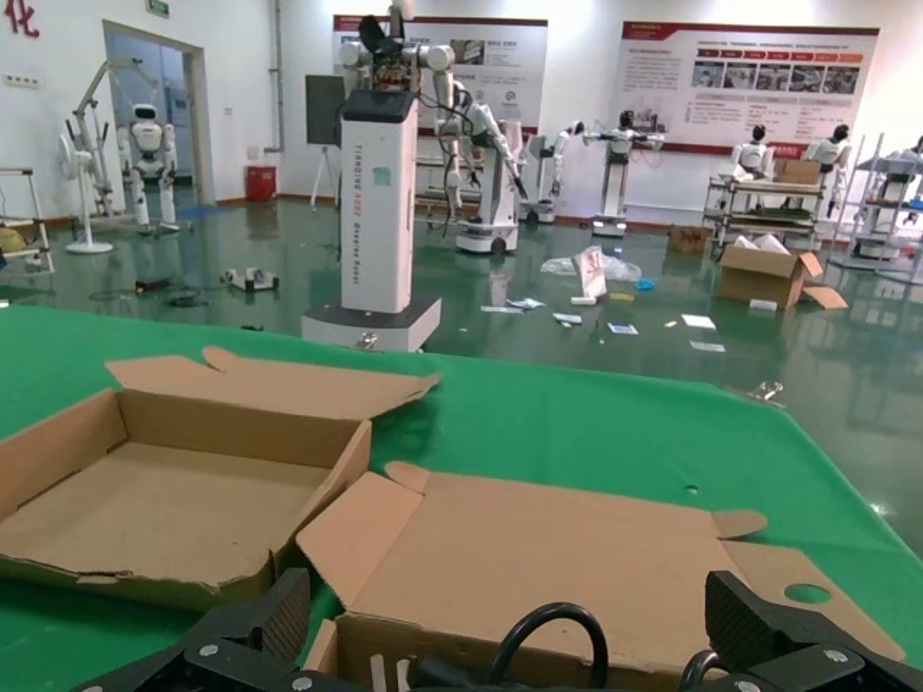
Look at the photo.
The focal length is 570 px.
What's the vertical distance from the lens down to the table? 286 mm.
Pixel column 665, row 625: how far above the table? 36 mm.
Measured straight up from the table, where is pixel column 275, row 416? 46 mm.
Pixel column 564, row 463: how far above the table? 0 mm.
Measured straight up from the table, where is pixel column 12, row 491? 17 mm.
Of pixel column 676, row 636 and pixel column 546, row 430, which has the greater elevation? Pixel column 676, row 636.
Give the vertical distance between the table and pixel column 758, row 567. 16 mm.
